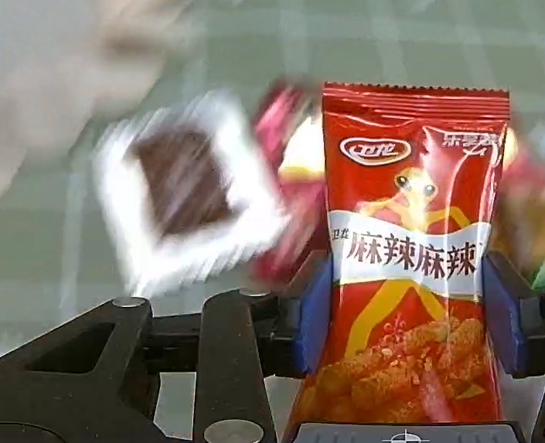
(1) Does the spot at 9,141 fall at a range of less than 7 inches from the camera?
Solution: no
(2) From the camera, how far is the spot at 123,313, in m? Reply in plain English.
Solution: From the lens, the spot at 123,313 is about 0.099 metres away.
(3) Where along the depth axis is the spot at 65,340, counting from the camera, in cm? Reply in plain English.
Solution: Seen from the camera, the spot at 65,340 lies at a depth of 9.0 centimetres.
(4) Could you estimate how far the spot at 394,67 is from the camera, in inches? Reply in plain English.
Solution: From the viewpoint of this photo, the spot at 394,67 is 11.1 inches away.
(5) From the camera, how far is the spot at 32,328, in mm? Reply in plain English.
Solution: Seen from the camera, the spot at 32,328 lies at a depth of 209 millimetres.
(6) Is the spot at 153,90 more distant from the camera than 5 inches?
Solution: yes
